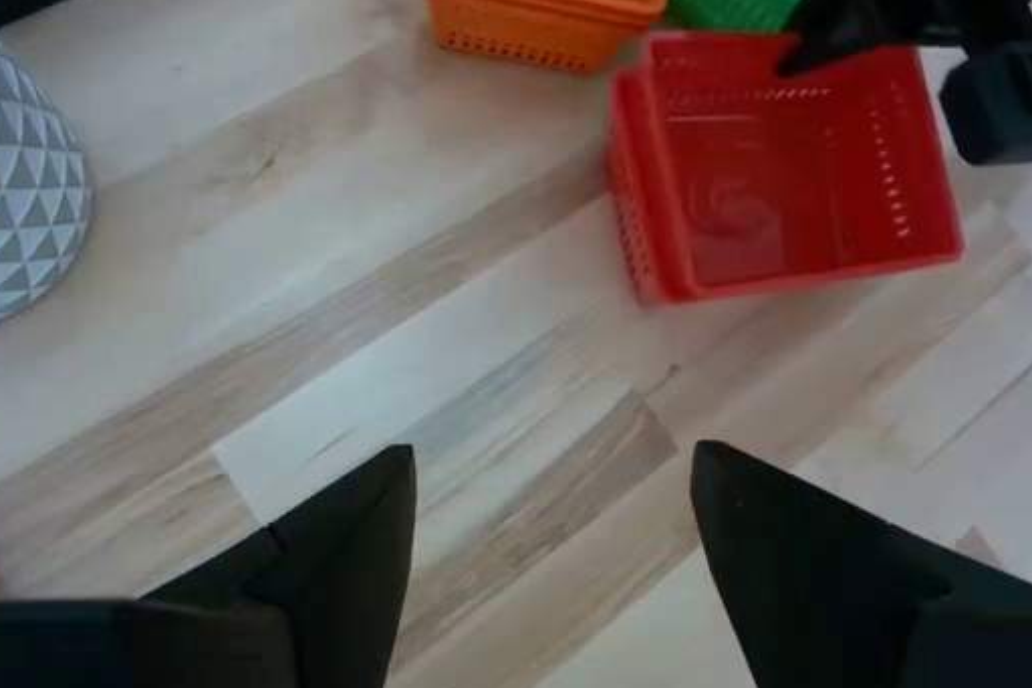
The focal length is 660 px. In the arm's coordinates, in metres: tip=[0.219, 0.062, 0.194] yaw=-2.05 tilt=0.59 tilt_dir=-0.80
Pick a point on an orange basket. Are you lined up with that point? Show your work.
Orange basket: at (557, 29)
Going straight down, the gripper lands at: (428, 489)
Offset right in the image ≈ 0.053 m
Offset up in the image ≈ 0.215 m
Image right, in the arm's axes = (cos(yaw), sin(yaw)) = (cos(-2.05), sin(-2.05)) = (-0.461, -0.887)
Image up, in the arm's axes = (-sin(yaw), cos(yaw)) = (0.887, -0.461)
Move = offset right · image right + offset up · image up = 0.053 · (-0.461, -0.887) + 0.215 · (0.887, -0.461) = (0.166, -0.146) m
New position = tip + move = (0.219, 0.062) + (0.166, -0.146) = (0.385, -0.084) m
Length of the move = √(0.166² + (-0.146)²) = 0.221 m
Lined up (within 0.02 m)? 0.221 ≥ 0.02, so no
